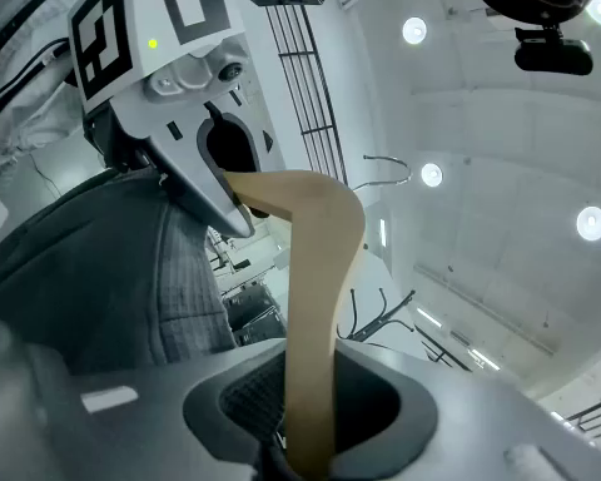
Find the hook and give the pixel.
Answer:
(388, 158)

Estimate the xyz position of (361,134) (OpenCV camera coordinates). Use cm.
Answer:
(156.5, -285.3, 452.2)

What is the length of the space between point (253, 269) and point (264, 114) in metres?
3.579

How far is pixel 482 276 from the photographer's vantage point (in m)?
3.847

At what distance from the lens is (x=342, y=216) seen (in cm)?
11.1

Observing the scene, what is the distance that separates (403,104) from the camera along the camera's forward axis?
157.15 inches

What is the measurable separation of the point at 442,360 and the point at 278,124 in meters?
6.519

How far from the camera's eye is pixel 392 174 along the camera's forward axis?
5246 mm

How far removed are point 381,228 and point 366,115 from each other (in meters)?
3.357

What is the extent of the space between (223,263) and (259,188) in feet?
16.302

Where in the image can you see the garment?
(110, 267)

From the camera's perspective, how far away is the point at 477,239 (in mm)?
3744

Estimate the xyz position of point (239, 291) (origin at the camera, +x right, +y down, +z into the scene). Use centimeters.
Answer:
(-139.4, 114.2, 416.7)

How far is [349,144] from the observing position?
4543 mm

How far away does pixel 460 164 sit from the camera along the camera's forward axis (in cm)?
351.8

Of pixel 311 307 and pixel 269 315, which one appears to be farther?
pixel 269 315

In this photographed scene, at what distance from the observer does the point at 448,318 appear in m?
5.168

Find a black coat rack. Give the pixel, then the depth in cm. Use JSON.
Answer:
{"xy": [369, 328], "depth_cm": 82.3}

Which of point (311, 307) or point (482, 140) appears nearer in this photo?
point (311, 307)
